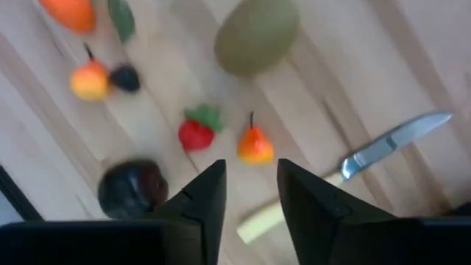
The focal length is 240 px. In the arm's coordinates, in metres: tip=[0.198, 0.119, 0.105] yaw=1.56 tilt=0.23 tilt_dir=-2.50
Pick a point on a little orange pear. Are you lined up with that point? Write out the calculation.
Little orange pear: pixel (255, 153)
Going straight down, the gripper lands at: (264, 131)
Gap right in the image ≈ -0.007 m
Gap up in the image ≈ -0.016 m
Image right, in the arm's axes = (cos(yaw), sin(yaw)) = (cos(1.56), sin(1.56)) = (0.011, 1.000)
Image up, in the arm's axes = (-sin(yaw), cos(yaw)) = (-1.000, 0.011)
Move = gap right × image right + gap up × image up = -0.007 × (0.011, 1.000) + (-0.016) × (-1.000, 0.011) = (0.016, -0.007) m
Target = tip + move = (0.198, 0.119) + (0.016, -0.007) = (0.214, 0.112) m
Length of the move = √(0.016² + (-0.007)²) = 0.017 m
Lined up (within 0.02 m)? 0.017 < 0.02, so yes
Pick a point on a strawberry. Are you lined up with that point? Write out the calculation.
Strawberry: pixel (199, 128)
Going straight down, the gripper lands at: (264, 131)
Gap right in the image ≈ -0.055 m
Gap up in the image ≈ 0.004 m
Image right, in the arm's axes = (cos(yaw), sin(yaw)) = (cos(1.56), sin(1.56)) = (0.011, 1.000)
Image up, in the arm's axes = (-sin(yaw), cos(yaw)) = (-1.000, 0.011)
Move = gap right × image right + gap up × image up = -0.055 × (0.011, 1.000) + 0.004 × (-1.000, 0.011) = (-0.005, -0.055) m
Target = tip + move = (0.198, 0.119) + (-0.005, -0.055) = (0.193, 0.064) m
Length of the move = √((-0.005)² + (-0.055)²) = 0.055 m
Lined up (within 0.02 m)? 0.055 ≥ 0.02, so no
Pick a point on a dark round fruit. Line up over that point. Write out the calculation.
Dark round fruit: pixel (133, 188)
Going straight down, the gripper lands at: (264, 131)
Gap right in the image ≈ -0.104 m
Gap up in the image ≈ -0.042 m
Image right, in the arm's axes = (cos(yaw), sin(yaw)) = (cos(1.56), sin(1.56)) = (0.011, 1.000)
Image up, in the arm's axes = (-sin(yaw), cos(yaw)) = (-1.000, 0.011)
Move = gap right × image right + gap up × image up = -0.104 × (0.011, 1.000) + (-0.042) × (-1.000, 0.011) = (0.041, -0.104) m
Target = tip + move = (0.198, 0.119) + (0.041, -0.104) = (0.239, 0.015) m
Length of the move = √(0.041² + (-0.104)²) = 0.112 m
Lined up to begin with (within 0.02 m)? 0.112 ≥ 0.02, so no
